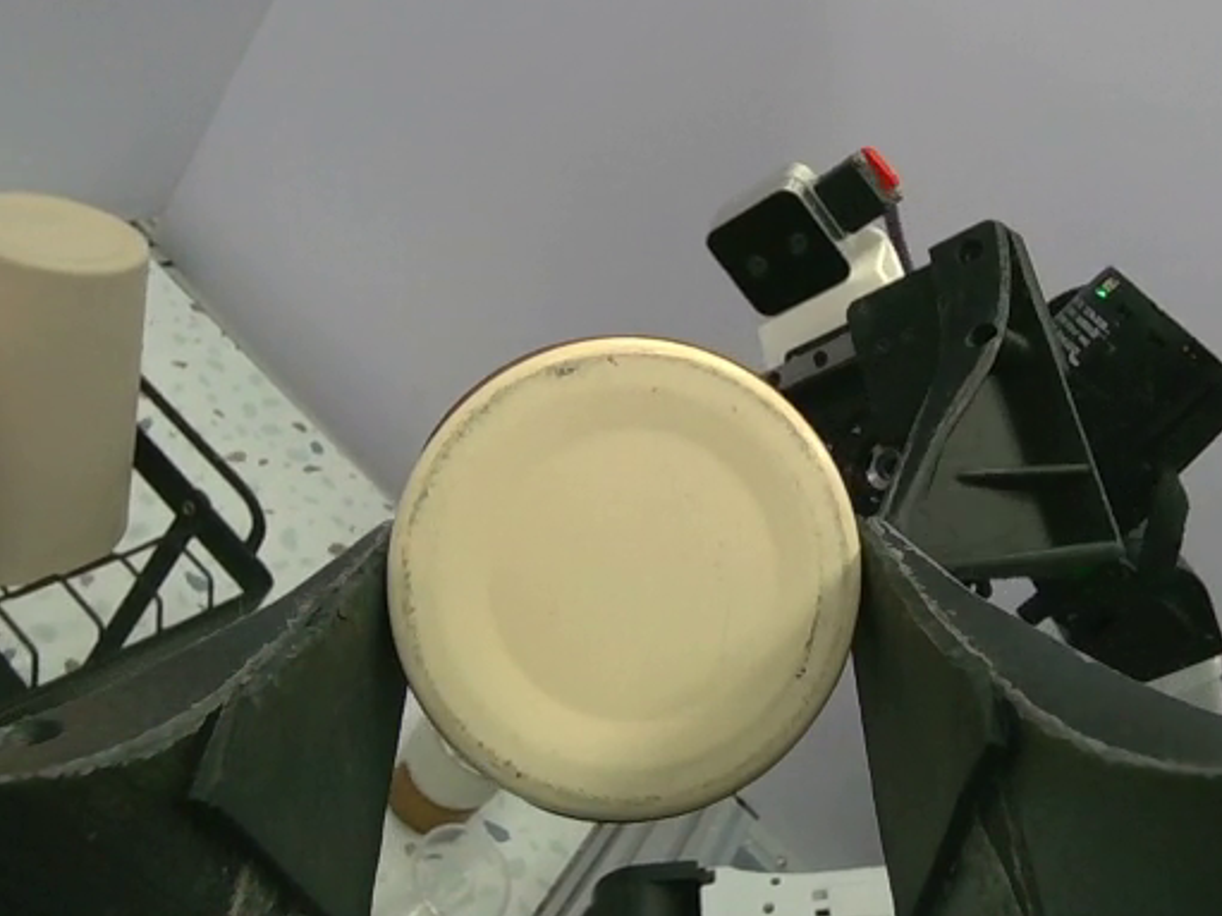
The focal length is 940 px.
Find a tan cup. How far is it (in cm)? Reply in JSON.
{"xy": [34, 304], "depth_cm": 30.8}
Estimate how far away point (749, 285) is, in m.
0.343
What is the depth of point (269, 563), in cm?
70.5
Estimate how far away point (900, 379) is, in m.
0.285
